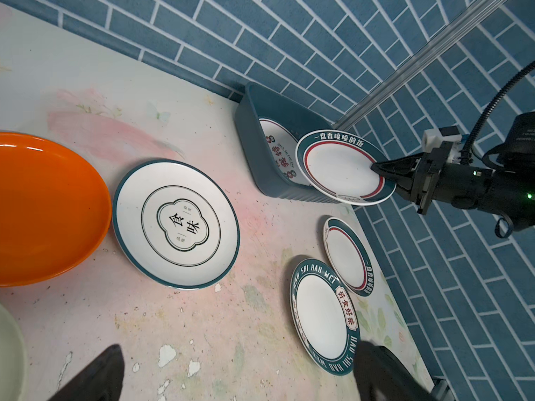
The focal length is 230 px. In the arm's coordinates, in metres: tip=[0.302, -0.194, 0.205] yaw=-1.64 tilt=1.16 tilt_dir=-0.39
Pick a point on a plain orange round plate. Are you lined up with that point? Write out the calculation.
Plain orange round plate: at (5, 205)
Going straight down, the gripper lands at: (115, 374)
Error right in the picture ≈ -0.134 m
Error up in the picture ≈ 0.127 m
Picture right, in the arm's axes = (cos(yaw), sin(yaw)) = (cos(-1.64), sin(-1.64)) = (-0.069, -0.998)
Picture up, in the arm's axes = (-sin(yaw), cos(yaw)) = (0.998, -0.069)
Move = error right * picture right + error up * picture up = -0.134 * (-0.069, -0.998) + 0.127 * (0.998, -0.069) = (0.136, 0.125) m
Goal = tip + move = (0.302, -0.194) + (0.136, 0.125) = (0.438, -0.069) m
Distance to move = sqrt(0.136^2 + 0.125^2) = 0.185 m
Lined up (within 0.02 m)? 0.185 >= 0.02, so no
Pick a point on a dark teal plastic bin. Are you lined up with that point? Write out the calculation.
Dark teal plastic bin: at (245, 140)
Going straight down, the gripper lands at: (115, 374)
Error right in the picture ≈ 0.142 m
Error up in the picture ≈ 0.381 m
Picture right, in the arm's axes = (cos(yaw), sin(yaw)) = (cos(-1.64), sin(-1.64)) = (-0.069, -0.998)
Picture up, in the arm's axes = (-sin(yaw), cos(yaw)) = (0.998, -0.069)
Move = error right * picture right + error up * picture up = 0.142 * (-0.069, -0.998) + 0.381 * (0.998, -0.069) = (0.370, -0.168) m
Goal = tip + move = (0.302, -0.194) + (0.370, -0.168) = (0.672, -0.362) m
Distance to move = sqrt(0.370^2 + (-0.168)^2) = 0.406 m
Lined up (within 0.02 m)? 0.406 >= 0.02, so no
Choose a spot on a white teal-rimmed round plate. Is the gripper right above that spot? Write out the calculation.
White teal-rimmed round plate: at (342, 170)
Going straight down, the gripper lands at: (115, 374)
Error right in the picture ≈ 0.276 m
Error up in the picture ≈ 0.293 m
Picture right, in the arm's axes = (cos(yaw), sin(yaw)) = (cos(-1.64), sin(-1.64)) = (-0.069, -0.998)
Picture up, in the arm's axes = (-sin(yaw), cos(yaw)) = (0.998, -0.069)
Move = error right * picture right + error up * picture up = 0.276 * (-0.069, -0.998) + 0.293 * (0.998, -0.069) = (0.273, -0.296) m
Goal = tip + move = (0.302, -0.194) + (0.273, -0.296) = (0.575, -0.490) m
Distance to move = sqrt(0.273^2 + (-0.296)^2) = 0.403 m
Lined up (within 0.02 m)? 0.403 >= 0.02, so no
